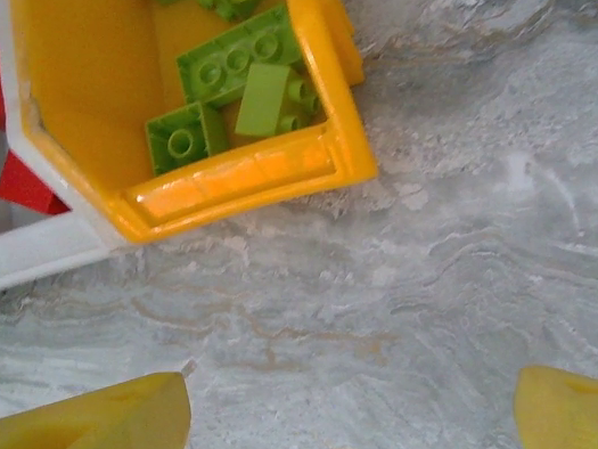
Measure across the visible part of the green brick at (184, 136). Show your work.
True size ~ 3.7 cm
Opposite edges: (149, 149), (223, 122)
Size in pixels = sqrt((223 - 149)**2 + (149 - 122)**2) = 79 px
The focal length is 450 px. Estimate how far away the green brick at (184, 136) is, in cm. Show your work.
Depth = focal length * true size / size in pixels = 450 * 3.7 / 79 = 21.1 cm
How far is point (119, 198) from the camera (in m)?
0.186
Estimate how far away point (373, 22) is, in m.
0.216
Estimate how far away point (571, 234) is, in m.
0.181
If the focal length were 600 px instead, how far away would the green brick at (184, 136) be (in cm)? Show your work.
Depth = focal length * true size / size in pixels = 600 * 3.7 / 79 = 28.1 cm
